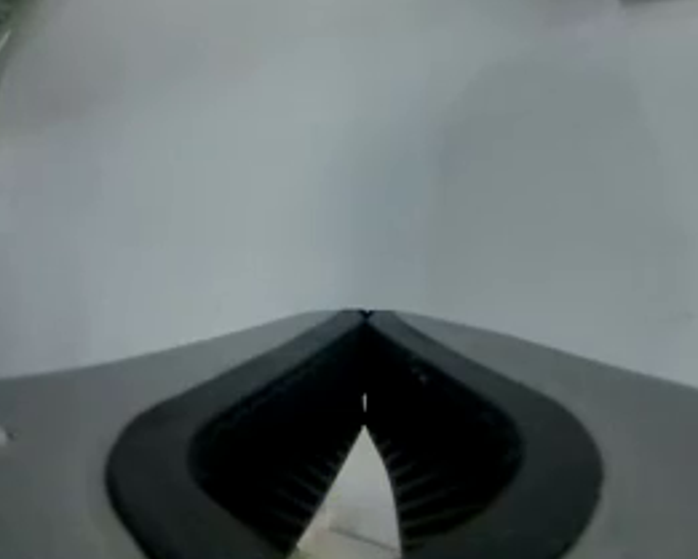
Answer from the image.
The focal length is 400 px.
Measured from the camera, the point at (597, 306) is 299 mm away.
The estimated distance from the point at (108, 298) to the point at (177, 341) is 249 mm.
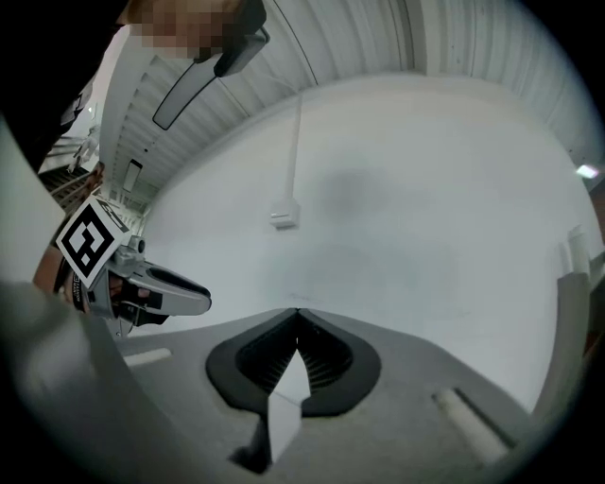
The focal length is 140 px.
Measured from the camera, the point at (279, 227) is 489 mm away.
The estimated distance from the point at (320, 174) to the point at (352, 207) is 183 mm.
